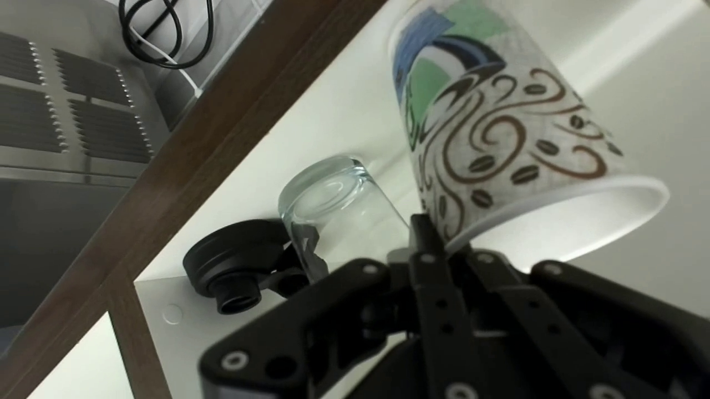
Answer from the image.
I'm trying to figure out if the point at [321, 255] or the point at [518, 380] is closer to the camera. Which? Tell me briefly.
It looks like the point at [518, 380] is nearer.

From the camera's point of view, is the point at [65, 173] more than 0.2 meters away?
Yes

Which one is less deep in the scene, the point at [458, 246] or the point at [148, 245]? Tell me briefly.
The closer one is the point at [458, 246].

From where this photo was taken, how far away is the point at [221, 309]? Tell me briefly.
Roughly 0.282 meters.

